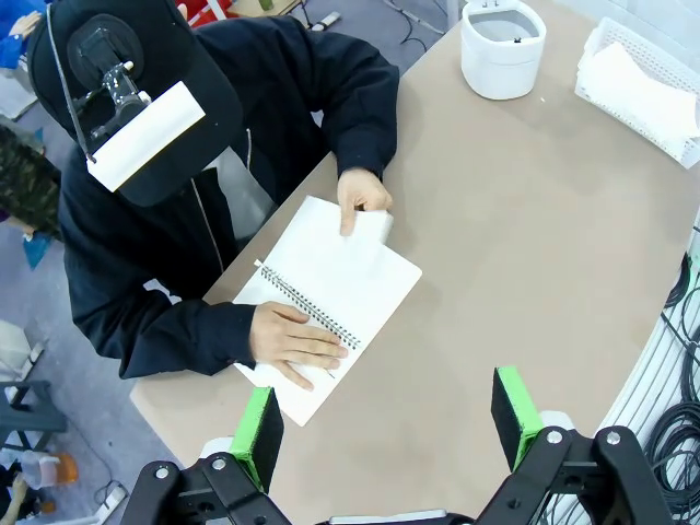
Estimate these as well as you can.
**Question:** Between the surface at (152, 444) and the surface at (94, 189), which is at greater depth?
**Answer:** surface at (152, 444)

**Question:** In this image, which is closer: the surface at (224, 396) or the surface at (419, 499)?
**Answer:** surface at (419, 499)

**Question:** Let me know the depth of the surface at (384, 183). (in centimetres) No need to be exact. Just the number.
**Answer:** 61

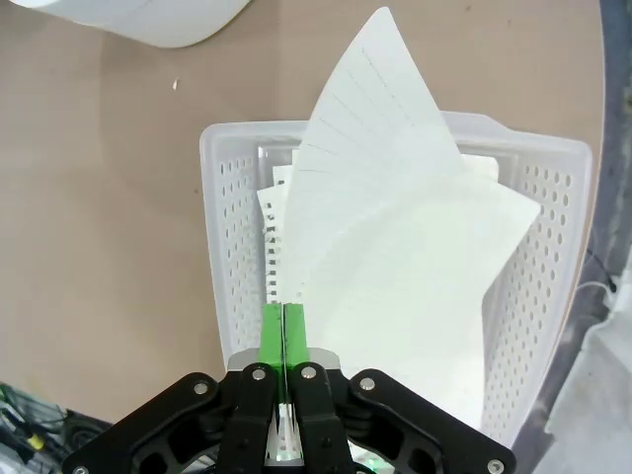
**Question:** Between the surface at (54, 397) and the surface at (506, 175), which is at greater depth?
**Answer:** surface at (54, 397)

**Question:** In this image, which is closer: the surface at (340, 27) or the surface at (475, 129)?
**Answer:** surface at (475, 129)

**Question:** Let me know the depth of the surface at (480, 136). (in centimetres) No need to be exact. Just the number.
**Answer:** 16

